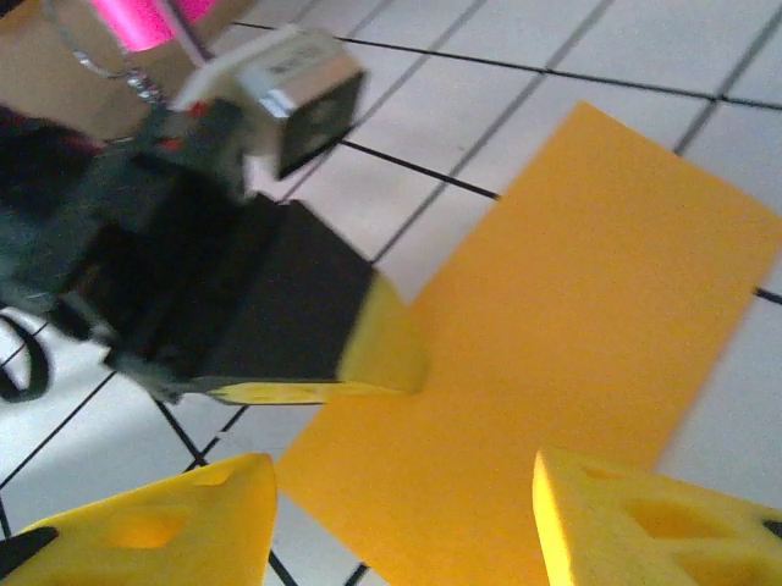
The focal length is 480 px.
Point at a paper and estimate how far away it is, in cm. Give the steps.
Location: (574, 331)
Edge pixels: (434, 274), (656, 460)
Size in pixels = √((656 - 434)² + (460 - 274)²) = 290 px
True size ≈ 9.8 cm
Depth = focal length × true size / size in pixels = 480 × 9.8 / 290 = 16.2 cm
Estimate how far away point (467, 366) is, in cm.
16.1
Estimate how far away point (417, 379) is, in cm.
15.6
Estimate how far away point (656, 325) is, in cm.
17.5
